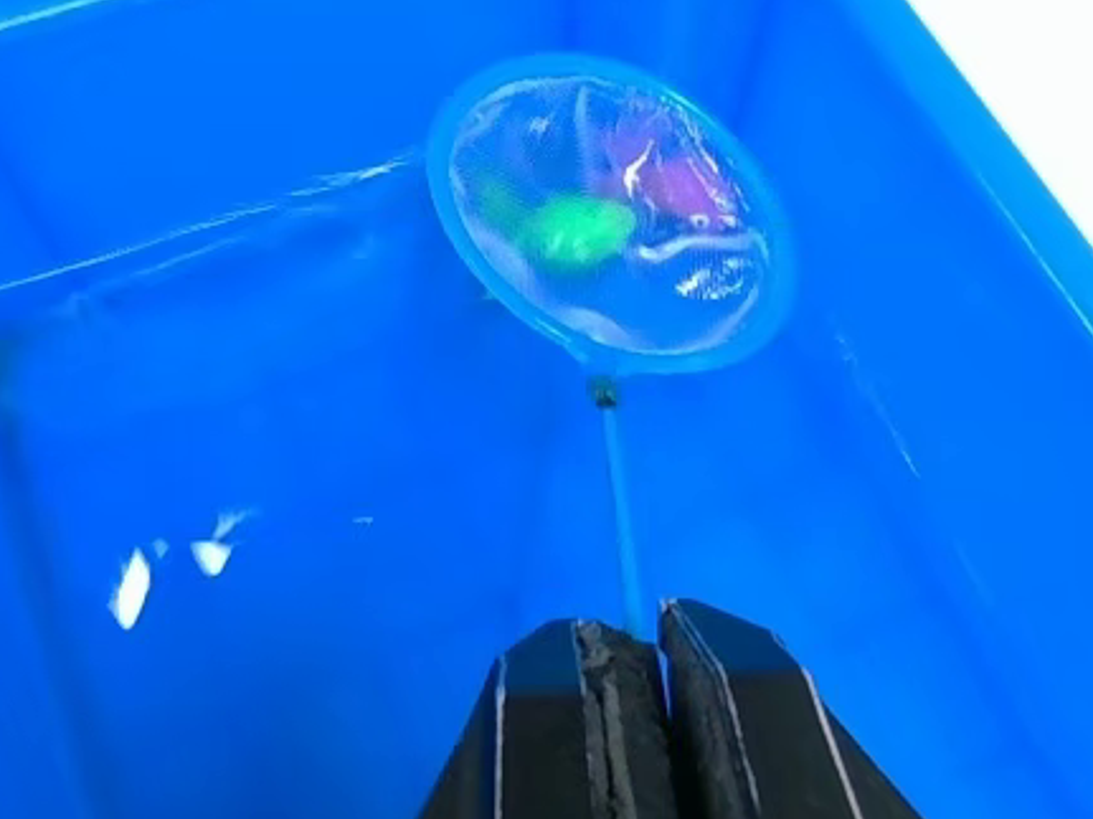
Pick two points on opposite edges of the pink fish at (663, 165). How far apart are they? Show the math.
Actual span ≈ 2.4 cm
Opposite edges: (602, 145), (729, 188)
Span in pixels = √((729 - 602)² + (188 - 145)²) = 134 px
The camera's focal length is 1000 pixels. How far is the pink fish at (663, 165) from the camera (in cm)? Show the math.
Depth = focal length · actual span / span in pixels = 1000 · 2.4 / 134 = 17.9 cm
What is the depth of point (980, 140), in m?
0.157
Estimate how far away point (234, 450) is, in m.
0.197
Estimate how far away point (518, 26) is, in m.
0.203
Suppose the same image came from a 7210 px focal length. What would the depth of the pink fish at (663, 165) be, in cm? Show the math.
Depth = focal length · actual span / span in pixels = 7210 · 2.4 / 134 = 129.1 cm
